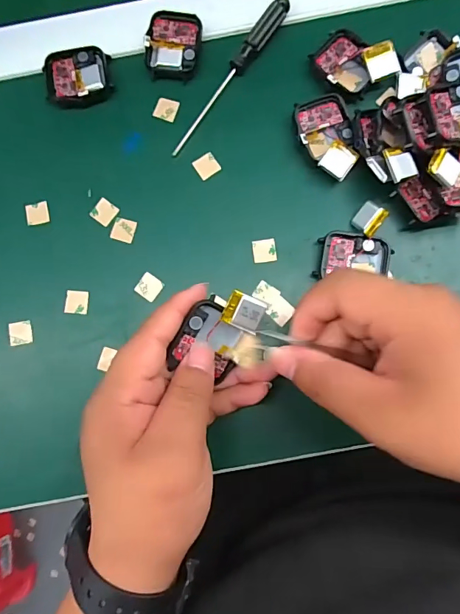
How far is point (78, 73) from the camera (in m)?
0.291
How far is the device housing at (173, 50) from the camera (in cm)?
29.8
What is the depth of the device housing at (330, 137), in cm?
28.0
